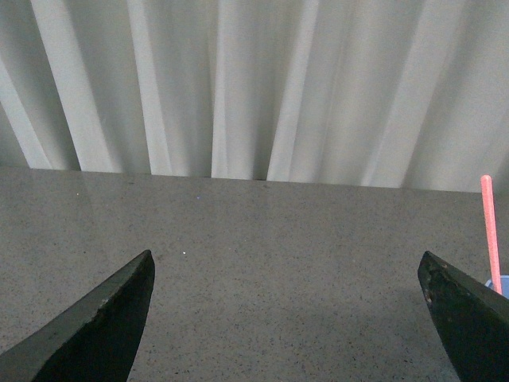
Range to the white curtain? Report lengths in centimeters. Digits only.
58.0

